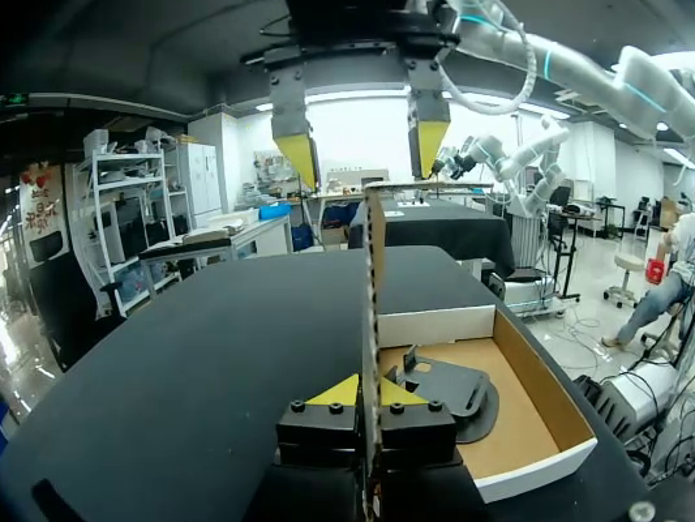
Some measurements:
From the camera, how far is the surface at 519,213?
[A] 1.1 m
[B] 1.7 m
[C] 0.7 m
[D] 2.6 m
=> [B] 1.7 m
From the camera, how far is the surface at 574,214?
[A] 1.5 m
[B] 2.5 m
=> [A] 1.5 m
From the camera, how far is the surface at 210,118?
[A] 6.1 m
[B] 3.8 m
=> [B] 3.8 m
